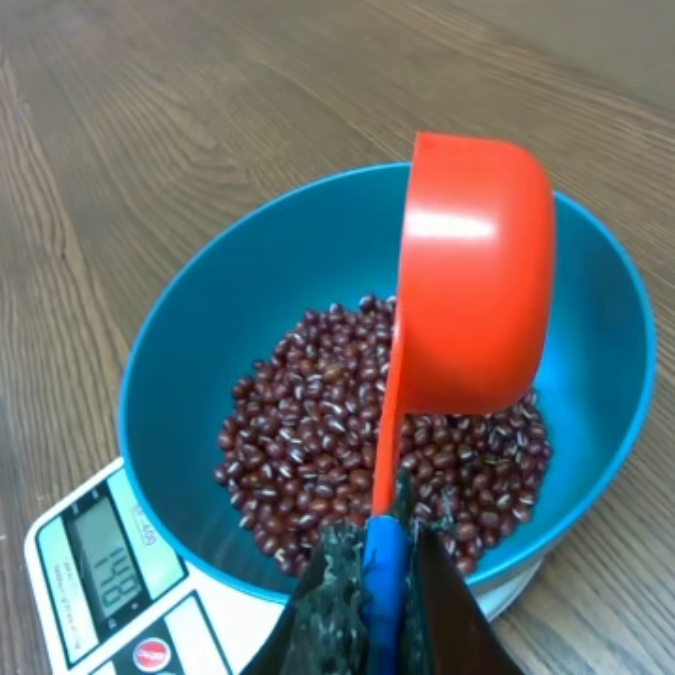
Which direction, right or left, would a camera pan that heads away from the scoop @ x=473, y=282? left
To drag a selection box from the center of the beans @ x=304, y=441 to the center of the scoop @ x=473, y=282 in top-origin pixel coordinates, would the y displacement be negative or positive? negative
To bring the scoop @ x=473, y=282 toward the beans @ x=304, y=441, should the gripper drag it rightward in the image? no
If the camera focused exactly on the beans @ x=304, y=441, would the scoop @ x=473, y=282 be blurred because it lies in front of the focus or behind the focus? in front of the focus
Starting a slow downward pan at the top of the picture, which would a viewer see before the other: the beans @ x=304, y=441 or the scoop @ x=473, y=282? the scoop
